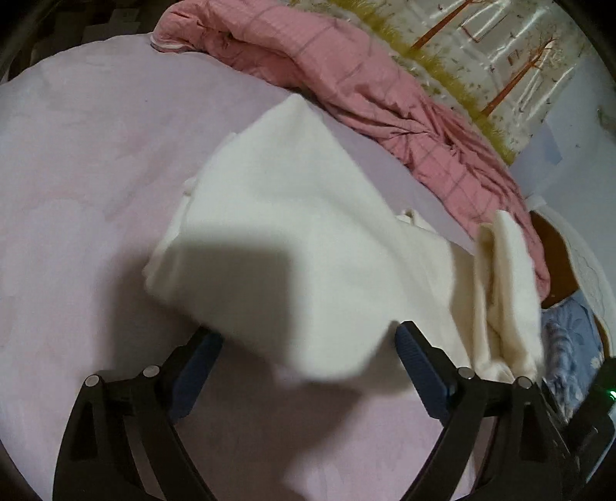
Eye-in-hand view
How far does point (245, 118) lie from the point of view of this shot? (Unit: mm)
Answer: 233 mm
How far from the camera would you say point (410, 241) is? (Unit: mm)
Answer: 193 mm
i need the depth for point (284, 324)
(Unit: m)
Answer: 0.099 m
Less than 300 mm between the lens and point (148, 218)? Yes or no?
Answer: Yes
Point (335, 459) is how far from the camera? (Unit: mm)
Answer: 86 mm
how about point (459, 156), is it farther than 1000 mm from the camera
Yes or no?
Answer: No
